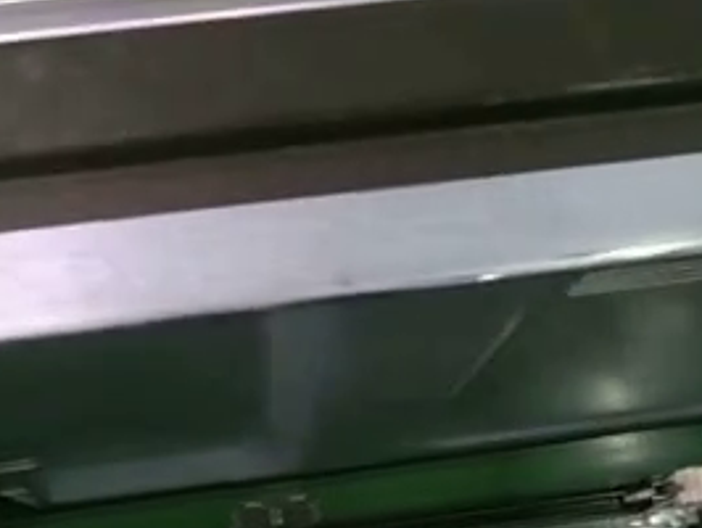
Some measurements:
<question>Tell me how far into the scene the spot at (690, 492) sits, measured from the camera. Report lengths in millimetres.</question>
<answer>194 mm</answer>
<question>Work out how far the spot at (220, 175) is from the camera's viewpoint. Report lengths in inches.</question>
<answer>2.5 in</answer>
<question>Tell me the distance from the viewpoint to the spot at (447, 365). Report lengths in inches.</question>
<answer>5.4 in</answer>
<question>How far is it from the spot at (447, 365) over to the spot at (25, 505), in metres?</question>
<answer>0.098 m</answer>
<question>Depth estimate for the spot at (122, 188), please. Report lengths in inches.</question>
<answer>2.5 in</answer>
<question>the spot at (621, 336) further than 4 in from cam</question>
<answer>Yes</answer>
